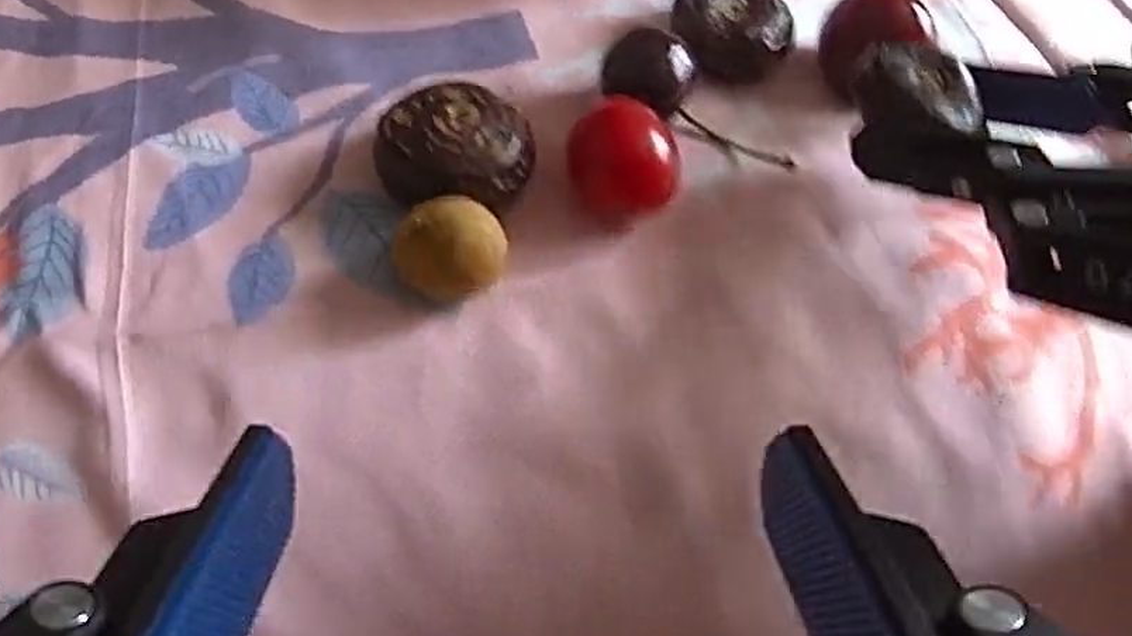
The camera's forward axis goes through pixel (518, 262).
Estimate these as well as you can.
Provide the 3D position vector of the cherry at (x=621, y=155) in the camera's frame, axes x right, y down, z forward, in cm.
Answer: 2.4, -1.4, 21.3
